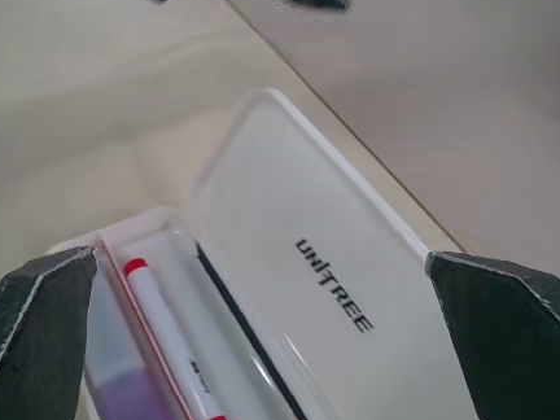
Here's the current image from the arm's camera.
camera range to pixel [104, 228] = 280 mm.
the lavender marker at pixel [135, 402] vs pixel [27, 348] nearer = Pixel [27, 348].
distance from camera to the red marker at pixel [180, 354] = 242 mm.
